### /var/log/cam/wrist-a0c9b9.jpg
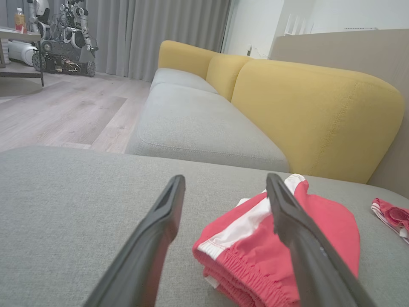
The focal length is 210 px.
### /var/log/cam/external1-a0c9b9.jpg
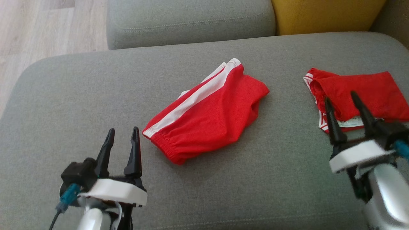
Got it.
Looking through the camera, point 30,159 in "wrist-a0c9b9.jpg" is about 38.7 cm away.
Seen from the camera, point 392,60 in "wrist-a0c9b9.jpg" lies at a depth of 75.3 cm.
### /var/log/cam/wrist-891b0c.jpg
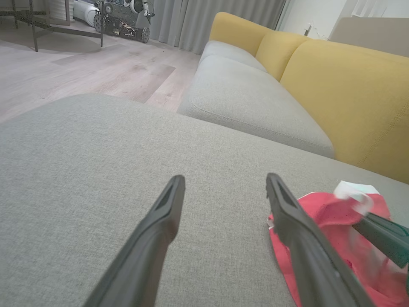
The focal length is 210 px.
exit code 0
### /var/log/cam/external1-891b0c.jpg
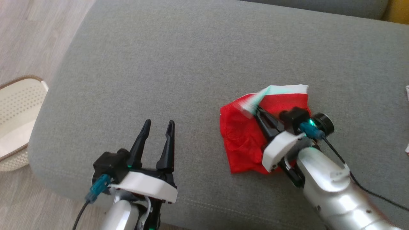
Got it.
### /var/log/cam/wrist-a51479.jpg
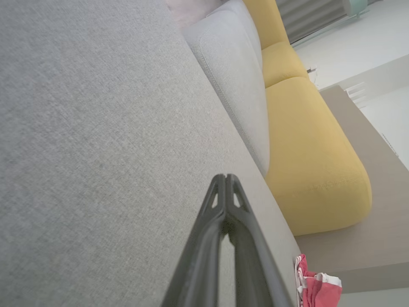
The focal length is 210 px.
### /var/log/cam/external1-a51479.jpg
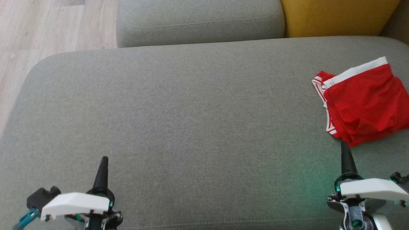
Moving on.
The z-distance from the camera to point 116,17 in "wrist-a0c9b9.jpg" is 315.4 cm.
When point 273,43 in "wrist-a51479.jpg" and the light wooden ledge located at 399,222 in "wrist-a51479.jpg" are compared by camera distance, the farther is point 273,43 in "wrist-a51479.jpg".
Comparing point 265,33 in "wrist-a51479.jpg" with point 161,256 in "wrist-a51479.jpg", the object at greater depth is point 265,33 in "wrist-a51479.jpg".
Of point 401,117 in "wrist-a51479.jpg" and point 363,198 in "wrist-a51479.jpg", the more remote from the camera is point 401,117 in "wrist-a51479.jpg".
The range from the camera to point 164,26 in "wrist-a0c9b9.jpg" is 330.1 cm.
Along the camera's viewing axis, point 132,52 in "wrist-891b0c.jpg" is 236.8 cm out.
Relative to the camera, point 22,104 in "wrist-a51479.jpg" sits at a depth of 13.1 cm.
